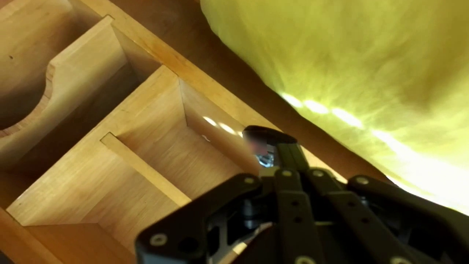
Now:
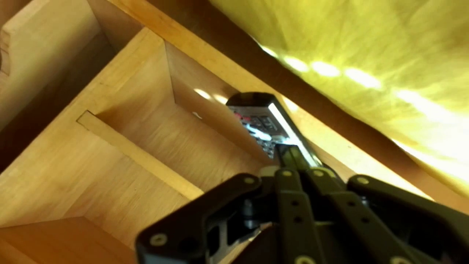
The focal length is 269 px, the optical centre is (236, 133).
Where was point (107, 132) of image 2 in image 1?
[124, 151]
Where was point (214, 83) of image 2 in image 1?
[218, 113]
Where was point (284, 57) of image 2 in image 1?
[282, 94]
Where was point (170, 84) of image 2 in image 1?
[183, 110]
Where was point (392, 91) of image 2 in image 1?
[370, 130]
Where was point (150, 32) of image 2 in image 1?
[167, 69]
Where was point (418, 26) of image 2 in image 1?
[382, 81]
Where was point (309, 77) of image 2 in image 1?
[304, 112]
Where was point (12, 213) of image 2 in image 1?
[41, 214]
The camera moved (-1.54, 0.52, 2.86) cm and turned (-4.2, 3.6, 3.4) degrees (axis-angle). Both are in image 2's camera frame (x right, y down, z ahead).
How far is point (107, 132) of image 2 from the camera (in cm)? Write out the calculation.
In image 1: (124, 151)
Lens distortion: small
With the camera's turn undone = (124, 151) rotated by (4.2, -3.6, -3.4) degrees = (105, 139)
Disparity in y = 139 - 132 = 7 px, too small to triangulate
Estimated depth ≈ 17.8 cm
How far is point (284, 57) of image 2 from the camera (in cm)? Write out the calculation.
In image 1: (282, 94)
Lens distortion: small
With the camera's turn undone = (282, 94) rotated by (4.2, -3.6, -3.4) degrees = (262, 72)
Disparity in x = 262 - 284 = -22 px
Pixels from centre = 262 - 236 = 26 px
Depth = (focal length · move right - pixels from centre · move ahead) / disparity = (269 · (-1.54) - 26 · 2.86) / (-22) = (-414.26 - 74.36) / (-22) = -488.62 / (-22) = 22.2 cm
